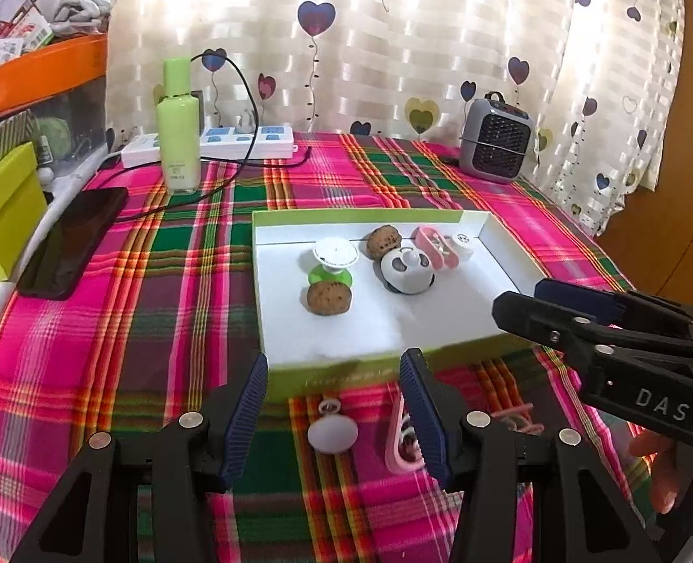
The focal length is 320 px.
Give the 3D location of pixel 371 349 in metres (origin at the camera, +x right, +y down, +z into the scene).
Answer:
(0.017, 0.046, 0.212)

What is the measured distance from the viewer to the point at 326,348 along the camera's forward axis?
0.680ft

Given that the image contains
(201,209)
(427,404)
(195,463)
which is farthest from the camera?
(201,209)

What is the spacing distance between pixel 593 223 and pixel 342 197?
3.003ft

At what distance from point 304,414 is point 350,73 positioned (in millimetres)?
532

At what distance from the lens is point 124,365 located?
6.62 inches

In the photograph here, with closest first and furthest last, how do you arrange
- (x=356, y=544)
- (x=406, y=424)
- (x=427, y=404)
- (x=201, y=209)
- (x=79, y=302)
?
(x=427, y=404)
(x=356, y=544)
(x=406, y=424)
(x=79, y=302)
(x=201, y=209)

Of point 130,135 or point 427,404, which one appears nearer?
point 427,404

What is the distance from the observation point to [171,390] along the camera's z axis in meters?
0.165

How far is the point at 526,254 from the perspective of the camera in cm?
26.8

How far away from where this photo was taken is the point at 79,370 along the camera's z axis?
155mm

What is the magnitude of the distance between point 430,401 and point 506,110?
485mm

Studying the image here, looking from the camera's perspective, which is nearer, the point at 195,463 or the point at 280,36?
the point at 195,463

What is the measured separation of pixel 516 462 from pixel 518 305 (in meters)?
0.087

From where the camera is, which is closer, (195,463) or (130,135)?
(195,463)

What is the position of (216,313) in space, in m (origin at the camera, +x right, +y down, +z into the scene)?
(-0.091, 0.023, 0.213)

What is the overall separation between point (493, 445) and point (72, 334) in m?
0.260

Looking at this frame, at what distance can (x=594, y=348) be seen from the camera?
8.0cm

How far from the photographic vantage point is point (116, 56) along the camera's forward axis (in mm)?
317

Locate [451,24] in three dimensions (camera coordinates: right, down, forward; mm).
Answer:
(204, -478, 439)

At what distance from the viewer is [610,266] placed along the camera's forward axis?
0.360m

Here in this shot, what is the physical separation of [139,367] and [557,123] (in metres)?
0.885

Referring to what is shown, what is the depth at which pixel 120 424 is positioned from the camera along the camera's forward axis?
0.461ft
